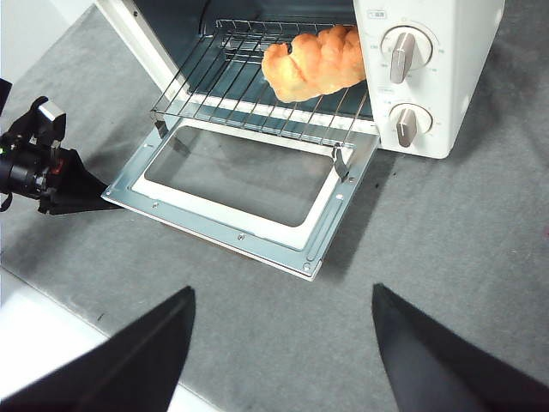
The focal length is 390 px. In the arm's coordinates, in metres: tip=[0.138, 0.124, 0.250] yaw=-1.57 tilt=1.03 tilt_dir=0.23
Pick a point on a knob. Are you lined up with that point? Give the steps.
Knob: at (407, 46)
Spot straight below the gripper: (388, 407)
Gap right in the picture: about 0.065 m
Gap up in the picture: about 0.194 m
Picture right, in the arm's axes = (cos(yaw), sin(yaw)) = (cos(-1.57), sin(-1.57)) = (0.001, -1.000)
Picture up, in the arm's axes = (-sin(yaw), cos(yaw)) = (1.000, 0.001)
Move = gap right * picture right + gap up * picture up = 0.065 * (0.001, -1.000) + 0.194 * (1.000, 0.001) = (0.194, -0.065) m
Target = tip + move = (0.138, 0.124) + (0.194, -0.065) = (0.332, 0.059) m
Length of the move = sqrt(0.194^2 + (-0.065)^2) = 0.205 m
Lined up (within 0.02 m)? 0.205 >= 0.02, so no
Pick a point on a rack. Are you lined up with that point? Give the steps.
Rack: at (220, 86)
Spot straight below the gripper: (388, 407)
Gap right in the picture: about -0.152 m
Gap up in the picture: about 0.375 m
Picture right, in the arm's axes = (cos(yaw), sin(yaw)) = (cos(-1.57), sin(-1.57)) = (0.001, -1.000)
Picture up, in the arm's axes = (-sin(yaw), cos(yaw)) = (1.000, 0.001)
Move = gap right * picture right + gap up * picture up = -0.152 * (0.001, -1.000) + 0.375 * (1.000, 0.001) = (0.375, 0.152) m
Target = tip + move = (0.138, 0.124) + (0.375, 0.152) = (0.513, 0.276) m
Length of the move = sqrt(0.375^2 + 0.152^2) = 0.405 m
Lined up (within 0.02 m)? 0.405 >= 0.02, so no
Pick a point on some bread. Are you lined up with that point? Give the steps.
Bread: at (324, 63)
Spot straight below the gripper: (388, 407)
Gap right in the picture: about 0.001 m
Gap up in the picture: about 0.263 m
Picture right, in the arm's axes = (cos(yaw), sin(yaw)) = (cos(-1.57), sin(-1.57)) = (0.001, -1.000)
Picture up, in the arm's axes = (-sin(yaw), cos(yaw)) = (1.000, 0.001)
Move = gap right * picture right + gap up * picture up = 0.001 * (0.001, -1.000) + 0.263 * (1.000, 0.001) = (0.263, -0.001) m
Target = tip + move = (0.138, 0.124) + (0.263, -0.001) = (0.401, 0.123) m
Length of the move = sqrt(0.263^2 + (-0.001)^2) = 0.263 m
Lined up (within 0.02 m)? 0.263 >= 0.02, so no
